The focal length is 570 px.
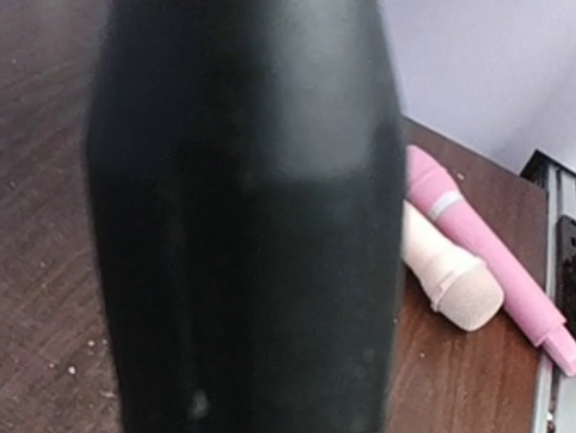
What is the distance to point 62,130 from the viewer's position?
442mm

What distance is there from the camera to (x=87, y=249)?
360 mm

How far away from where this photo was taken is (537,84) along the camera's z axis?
0.610 m

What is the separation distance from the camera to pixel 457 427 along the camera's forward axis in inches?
13.34

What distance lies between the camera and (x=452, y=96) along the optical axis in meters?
0.658

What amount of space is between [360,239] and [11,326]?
309mm

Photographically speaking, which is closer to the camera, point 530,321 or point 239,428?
point 239,428

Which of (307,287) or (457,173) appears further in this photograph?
(457,173)

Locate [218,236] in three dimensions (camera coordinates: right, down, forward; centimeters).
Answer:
(-0.5, 0.1, 4.4)

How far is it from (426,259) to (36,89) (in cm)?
36.4

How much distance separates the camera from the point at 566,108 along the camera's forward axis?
2.006ft

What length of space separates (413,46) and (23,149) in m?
0.446

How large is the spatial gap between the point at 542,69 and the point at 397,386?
0.432 m

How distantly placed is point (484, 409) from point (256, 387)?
35.4 cm

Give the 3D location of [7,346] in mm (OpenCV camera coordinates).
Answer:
(-157, 72, 290)

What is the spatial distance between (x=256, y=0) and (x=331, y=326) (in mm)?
27

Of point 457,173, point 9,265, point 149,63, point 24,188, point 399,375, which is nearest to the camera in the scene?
point 149,63

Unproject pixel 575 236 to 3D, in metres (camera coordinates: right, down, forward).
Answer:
(0.289, 0.017, 0.530)

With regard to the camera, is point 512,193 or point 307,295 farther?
point 512,193

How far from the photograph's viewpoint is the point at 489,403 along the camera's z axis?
0.360 m

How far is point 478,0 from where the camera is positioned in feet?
1.923

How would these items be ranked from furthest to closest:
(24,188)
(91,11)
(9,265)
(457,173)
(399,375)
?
(91,11), (457,173), (24,188), (399,375), (9,265)

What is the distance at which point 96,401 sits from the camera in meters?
0.285
